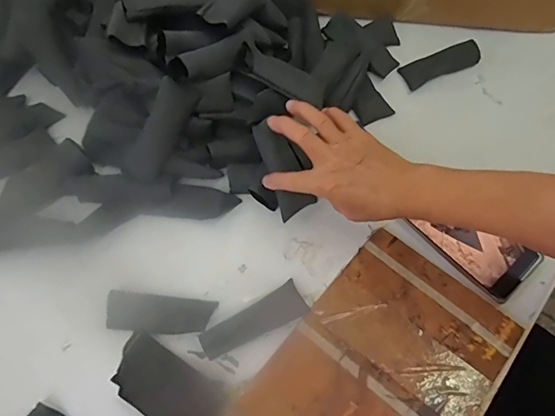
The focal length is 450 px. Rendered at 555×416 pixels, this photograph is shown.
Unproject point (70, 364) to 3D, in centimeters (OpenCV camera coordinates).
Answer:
(-20.0, 15.4, 46.8)

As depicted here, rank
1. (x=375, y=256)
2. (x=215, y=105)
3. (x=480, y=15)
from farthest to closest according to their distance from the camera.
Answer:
1. (x=480, y=15)
2. (x=215, y=105)
3. (x=375, y=256)

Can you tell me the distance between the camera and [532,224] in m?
0.327

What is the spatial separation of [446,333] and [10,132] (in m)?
0.553

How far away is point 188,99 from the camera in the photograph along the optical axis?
486mm

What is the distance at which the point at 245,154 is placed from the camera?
511mm

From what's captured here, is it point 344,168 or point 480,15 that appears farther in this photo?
point 480,15

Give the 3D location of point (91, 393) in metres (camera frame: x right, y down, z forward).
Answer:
(-0.172, 0.175, 0.447)

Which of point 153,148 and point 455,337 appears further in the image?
point 153,148

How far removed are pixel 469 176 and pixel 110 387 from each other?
15.14 inches

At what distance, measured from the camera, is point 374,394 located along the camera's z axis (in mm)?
402

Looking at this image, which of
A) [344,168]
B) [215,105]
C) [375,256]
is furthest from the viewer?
[215,105]

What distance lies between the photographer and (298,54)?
1.871 ft

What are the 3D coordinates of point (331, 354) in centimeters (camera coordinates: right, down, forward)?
(5.3, 14.1, 42.3)

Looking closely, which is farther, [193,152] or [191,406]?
[193,152]

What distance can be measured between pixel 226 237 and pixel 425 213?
225 mm

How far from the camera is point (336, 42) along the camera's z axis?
583mm

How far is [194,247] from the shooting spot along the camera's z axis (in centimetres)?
50.5

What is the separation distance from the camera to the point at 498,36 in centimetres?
57.2

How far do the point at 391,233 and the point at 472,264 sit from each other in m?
0.091

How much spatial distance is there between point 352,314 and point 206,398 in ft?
0.517

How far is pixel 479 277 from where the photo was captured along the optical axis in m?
0.436

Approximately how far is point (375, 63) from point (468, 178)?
0.269m
